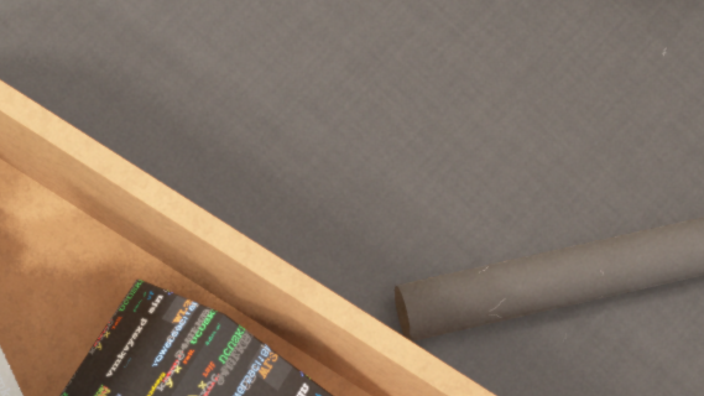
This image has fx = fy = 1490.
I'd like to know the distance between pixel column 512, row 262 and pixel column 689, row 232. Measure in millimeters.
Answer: roughly 78mm
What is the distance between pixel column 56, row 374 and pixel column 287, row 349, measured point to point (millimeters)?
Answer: roughly 99mm
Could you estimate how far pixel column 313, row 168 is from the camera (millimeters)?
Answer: roughly 662mm
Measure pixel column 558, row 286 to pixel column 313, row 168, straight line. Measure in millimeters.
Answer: roughly 119mm
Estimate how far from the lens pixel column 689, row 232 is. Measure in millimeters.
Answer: roughly 652mm
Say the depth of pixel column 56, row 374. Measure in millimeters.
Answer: roughly 628mm
